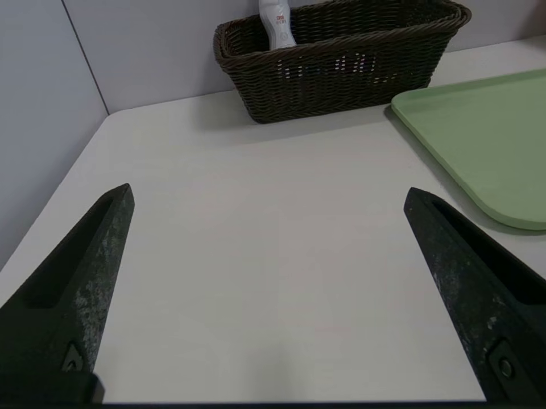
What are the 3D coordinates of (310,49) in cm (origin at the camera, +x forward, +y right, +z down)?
(40.7, 4.0, -17.1)

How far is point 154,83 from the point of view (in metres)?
0.609

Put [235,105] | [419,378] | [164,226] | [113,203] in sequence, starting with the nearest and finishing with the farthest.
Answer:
[113,203], [419,378], [164,226], [235,105]

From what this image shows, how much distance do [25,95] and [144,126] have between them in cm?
17.1

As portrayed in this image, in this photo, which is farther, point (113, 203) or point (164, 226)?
point (164, 226)

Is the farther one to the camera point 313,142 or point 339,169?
point 313,142

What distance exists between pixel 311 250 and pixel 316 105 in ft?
0.818

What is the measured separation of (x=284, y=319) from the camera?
0.247 meters

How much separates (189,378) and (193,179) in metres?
0.238

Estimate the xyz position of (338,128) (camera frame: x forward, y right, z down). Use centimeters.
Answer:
(45.8, 7.9, -9.3)

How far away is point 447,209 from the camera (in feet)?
0.361

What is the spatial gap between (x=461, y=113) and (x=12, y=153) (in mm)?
517

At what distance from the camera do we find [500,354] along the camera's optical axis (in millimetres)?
82

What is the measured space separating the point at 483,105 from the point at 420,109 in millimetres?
70

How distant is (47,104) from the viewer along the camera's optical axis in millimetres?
462

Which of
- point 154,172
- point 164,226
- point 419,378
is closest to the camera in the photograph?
point 419,378

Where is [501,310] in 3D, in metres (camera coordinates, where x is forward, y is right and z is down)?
(0.081, 0.048, 0.022)

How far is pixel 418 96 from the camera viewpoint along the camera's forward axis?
483 mm

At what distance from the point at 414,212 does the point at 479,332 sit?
0.043 m

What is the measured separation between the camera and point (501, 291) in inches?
3.24

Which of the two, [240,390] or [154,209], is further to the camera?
[154,209]

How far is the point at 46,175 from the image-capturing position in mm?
447

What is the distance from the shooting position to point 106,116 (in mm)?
623
